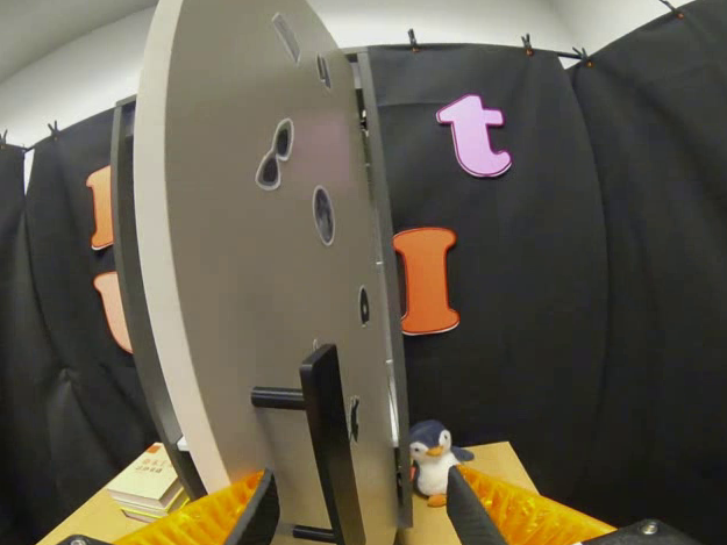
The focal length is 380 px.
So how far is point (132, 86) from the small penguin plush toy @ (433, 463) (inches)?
That's roughly 65.3 inches.
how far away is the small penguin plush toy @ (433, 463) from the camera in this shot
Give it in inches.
The small penguin plush toy @ (433, 463) sits about 29.8 inches away.
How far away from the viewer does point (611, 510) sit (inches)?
Approximately 32.6 inches.
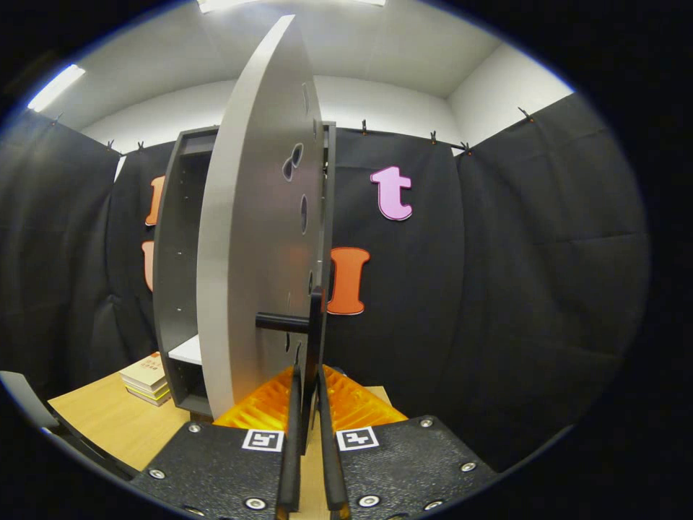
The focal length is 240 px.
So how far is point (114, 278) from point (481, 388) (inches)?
That's roughly 76.3 inches.
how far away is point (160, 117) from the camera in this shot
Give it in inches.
Point (160, 117) sits about 38.0 inches away.
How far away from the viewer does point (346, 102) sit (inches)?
Approximately 49.9 inches.
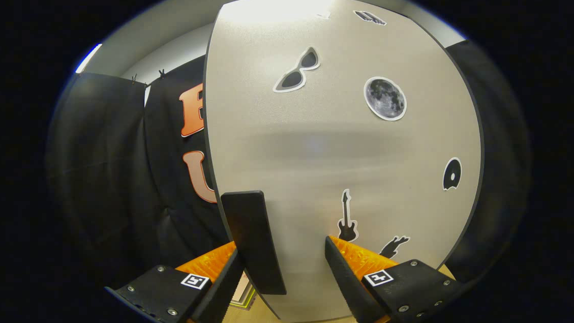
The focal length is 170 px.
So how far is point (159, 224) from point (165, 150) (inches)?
That's roughly 20.5 inches.
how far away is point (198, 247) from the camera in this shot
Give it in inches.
Point (198, 247) sits about 33.1 inches away.
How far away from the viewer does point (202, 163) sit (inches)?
Approximately 30.8 inches.
